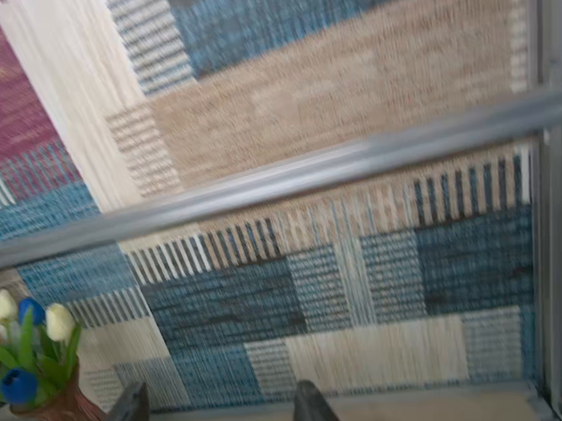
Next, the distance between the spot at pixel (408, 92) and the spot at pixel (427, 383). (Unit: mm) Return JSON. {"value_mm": 418}
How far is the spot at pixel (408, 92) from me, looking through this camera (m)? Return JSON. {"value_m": 0.410}
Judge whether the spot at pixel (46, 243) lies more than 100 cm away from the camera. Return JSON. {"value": false}
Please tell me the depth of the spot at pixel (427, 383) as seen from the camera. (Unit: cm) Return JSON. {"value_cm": 57.2}
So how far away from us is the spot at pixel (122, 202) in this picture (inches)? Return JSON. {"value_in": 18.4}
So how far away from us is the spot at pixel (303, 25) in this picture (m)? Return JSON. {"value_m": 0.378}
